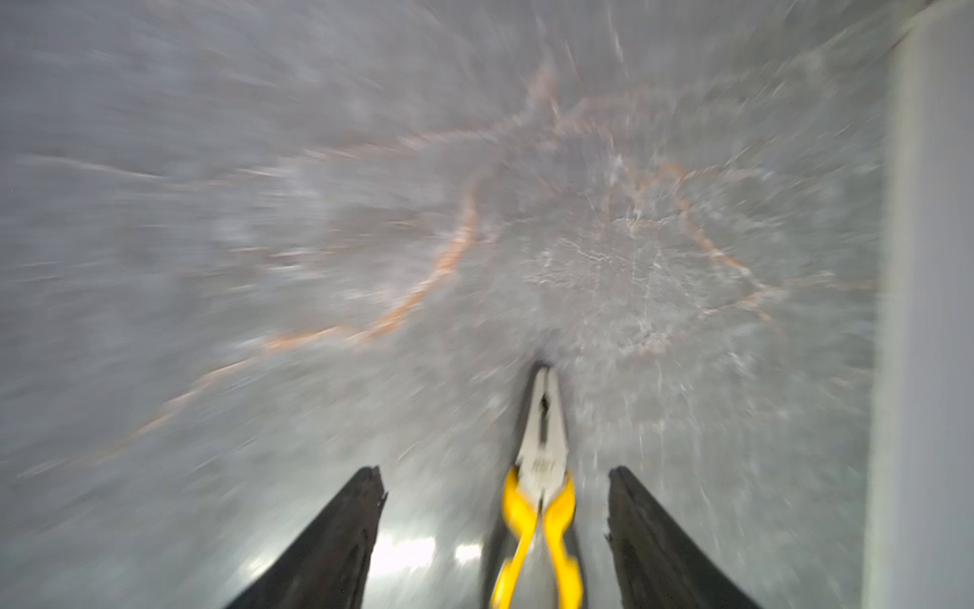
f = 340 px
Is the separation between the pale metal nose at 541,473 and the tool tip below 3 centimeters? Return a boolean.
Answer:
false
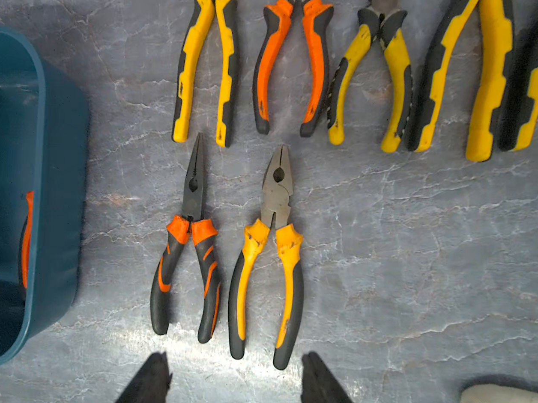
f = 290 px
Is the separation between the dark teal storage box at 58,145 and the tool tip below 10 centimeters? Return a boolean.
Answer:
false
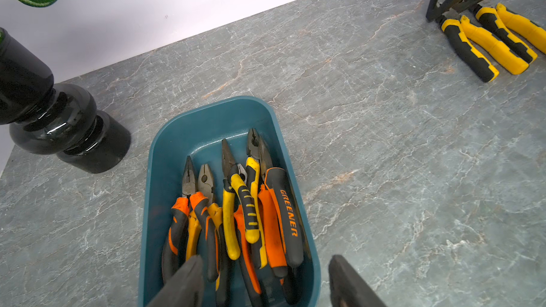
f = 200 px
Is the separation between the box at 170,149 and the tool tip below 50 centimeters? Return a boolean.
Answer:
true
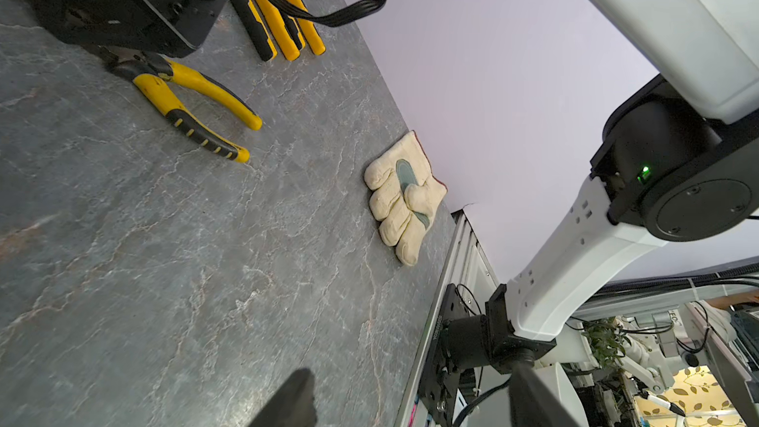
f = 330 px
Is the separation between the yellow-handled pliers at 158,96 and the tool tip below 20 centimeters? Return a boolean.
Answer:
false
